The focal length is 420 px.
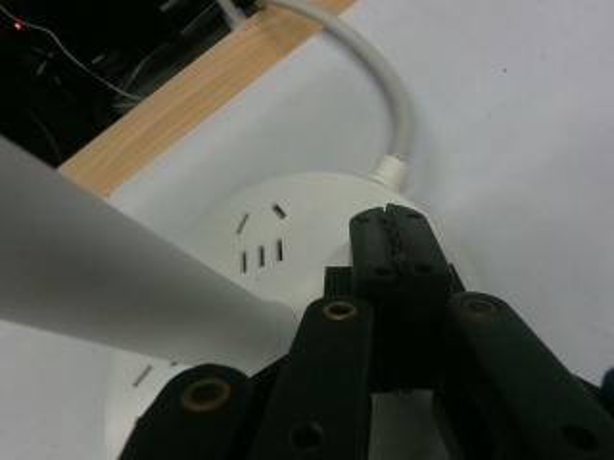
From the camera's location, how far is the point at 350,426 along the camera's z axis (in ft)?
0.154

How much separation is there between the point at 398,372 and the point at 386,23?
0.179 meters

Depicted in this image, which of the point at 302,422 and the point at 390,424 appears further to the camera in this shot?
the point at 390,424

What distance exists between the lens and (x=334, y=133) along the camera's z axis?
183 mm

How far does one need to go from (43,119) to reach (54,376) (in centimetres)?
136.8

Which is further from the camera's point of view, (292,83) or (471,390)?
(292,83)

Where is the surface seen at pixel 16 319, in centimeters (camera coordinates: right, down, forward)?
(-4.3, 1.3, 6.7)

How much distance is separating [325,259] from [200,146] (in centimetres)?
12.9

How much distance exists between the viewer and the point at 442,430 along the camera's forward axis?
7.3 centimetres

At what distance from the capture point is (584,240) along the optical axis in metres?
0.117

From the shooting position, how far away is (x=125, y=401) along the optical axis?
10.7 cm

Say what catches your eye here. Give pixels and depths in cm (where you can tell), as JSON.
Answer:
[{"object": "white cord", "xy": [401, 110]}, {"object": "pale stem", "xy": [83, 278], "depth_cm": 6.6}]

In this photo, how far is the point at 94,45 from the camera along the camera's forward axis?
1568 mm

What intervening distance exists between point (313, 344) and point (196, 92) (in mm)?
252

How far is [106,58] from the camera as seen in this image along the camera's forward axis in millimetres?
1600

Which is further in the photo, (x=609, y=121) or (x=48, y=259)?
(x=609, y=121)

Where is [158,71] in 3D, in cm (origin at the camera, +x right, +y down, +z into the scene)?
(-52.8, -56.8, 154.4)

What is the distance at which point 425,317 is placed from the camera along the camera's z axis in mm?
74
